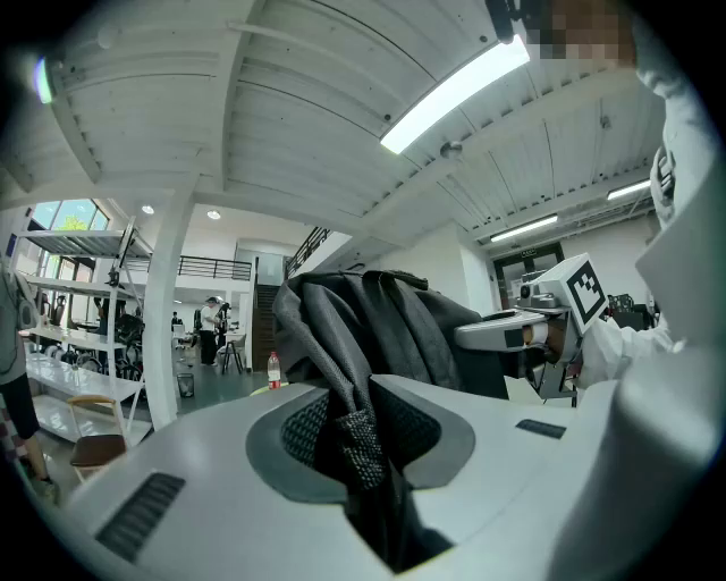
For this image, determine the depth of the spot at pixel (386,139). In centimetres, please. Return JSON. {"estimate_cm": 95.6}
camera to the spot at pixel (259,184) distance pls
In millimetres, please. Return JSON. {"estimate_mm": 1670}
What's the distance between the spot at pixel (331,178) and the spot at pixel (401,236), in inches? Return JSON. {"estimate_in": 68.1}
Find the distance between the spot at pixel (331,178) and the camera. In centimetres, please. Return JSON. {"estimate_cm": 175.9}
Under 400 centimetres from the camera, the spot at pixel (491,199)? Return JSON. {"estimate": true}
